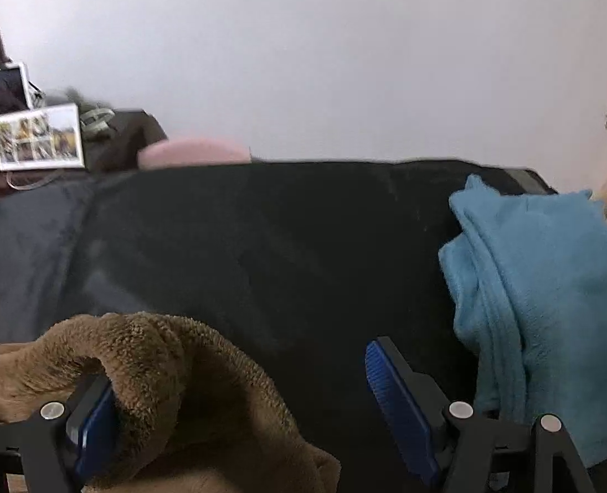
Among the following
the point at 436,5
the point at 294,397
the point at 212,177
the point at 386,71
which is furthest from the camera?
the point at 386,71

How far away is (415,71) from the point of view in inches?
28.04

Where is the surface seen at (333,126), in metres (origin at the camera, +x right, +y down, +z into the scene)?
(0.082, -0.307, 0.842)

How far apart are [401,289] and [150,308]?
0.208 meters

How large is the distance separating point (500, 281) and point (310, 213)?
188mm

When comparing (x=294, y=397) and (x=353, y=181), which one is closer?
(x=294, y=397)

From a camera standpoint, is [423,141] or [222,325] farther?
[423,141]

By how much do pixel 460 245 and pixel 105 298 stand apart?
12.18 inches

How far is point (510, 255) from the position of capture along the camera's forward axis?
252mm

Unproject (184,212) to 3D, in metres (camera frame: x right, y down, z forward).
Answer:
(-0.115, -0.033, 0.314)

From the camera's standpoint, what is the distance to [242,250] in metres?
0.293

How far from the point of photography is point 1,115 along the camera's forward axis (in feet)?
1.713

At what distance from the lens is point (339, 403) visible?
8.52 inches

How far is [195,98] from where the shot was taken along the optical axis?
795 millimetres

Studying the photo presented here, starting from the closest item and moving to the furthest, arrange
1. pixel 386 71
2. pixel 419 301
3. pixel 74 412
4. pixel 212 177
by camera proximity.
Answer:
pixel 74 412 < pixel 419 301 < pixel 212 177 < pixel 386 71

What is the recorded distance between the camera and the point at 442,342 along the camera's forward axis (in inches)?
10.03

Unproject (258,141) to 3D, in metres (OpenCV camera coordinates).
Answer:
(-0.116, -0.283, 0.884)

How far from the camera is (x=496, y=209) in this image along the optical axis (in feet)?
0.959

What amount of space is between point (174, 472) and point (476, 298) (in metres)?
0.249

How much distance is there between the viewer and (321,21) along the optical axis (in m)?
0.646

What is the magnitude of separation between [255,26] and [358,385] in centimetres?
75.3

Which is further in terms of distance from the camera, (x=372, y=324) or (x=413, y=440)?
(x=372, y=324)

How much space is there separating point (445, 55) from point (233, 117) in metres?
0.566
